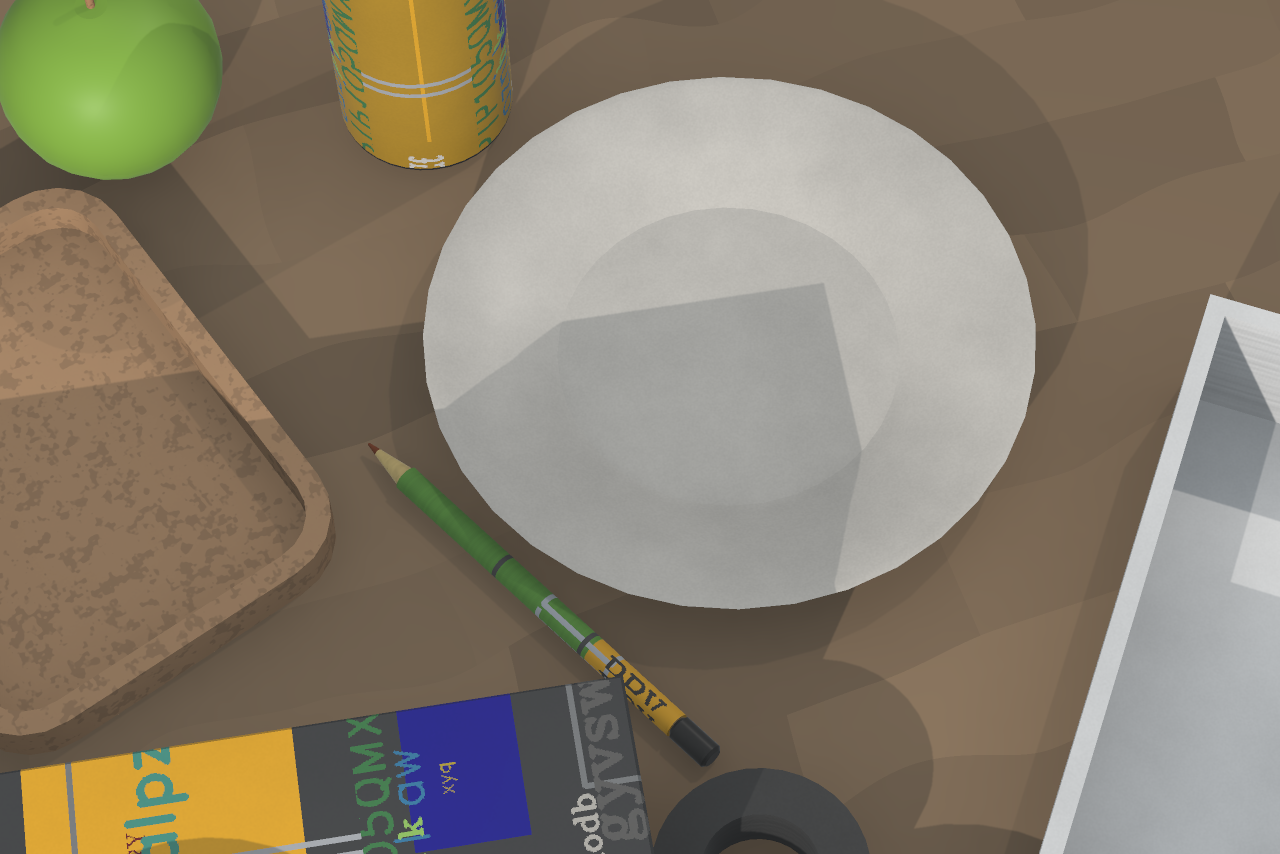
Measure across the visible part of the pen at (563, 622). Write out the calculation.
Real size ≈ 14.0 cm
Edge pixels: (368, 443), (714, 760)
Size in the image = √((714 - 368)² + (760 - 443)²) = 469 px
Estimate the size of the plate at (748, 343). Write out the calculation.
Real size ≈ 17.7 cm
Edge pixels: (423, 343), (1034, 343)
Size in the image = 1034 - 423 = 611 px
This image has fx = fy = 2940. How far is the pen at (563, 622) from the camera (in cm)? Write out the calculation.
Depth = focal length × real size / size in the image = 2940 × 14.0 / 469 = 87.8 cm
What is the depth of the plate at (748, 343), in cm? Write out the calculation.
Depth = focal length × real size / size in the image = 2940 × 17.7 / 611 = 85.2 cm
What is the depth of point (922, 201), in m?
0.877
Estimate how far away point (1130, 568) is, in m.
0.778
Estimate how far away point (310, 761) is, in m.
0.739
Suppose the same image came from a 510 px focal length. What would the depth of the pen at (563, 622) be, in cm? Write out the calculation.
Depth = focal length × real size / size in the image = 510 × 14.0 / 469 = 15.2 cm
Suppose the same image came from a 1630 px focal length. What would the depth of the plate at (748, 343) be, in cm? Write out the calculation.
Depth = focal length × real size / size in the image = 1630 × 17.7 / 611 = 47.2 cm
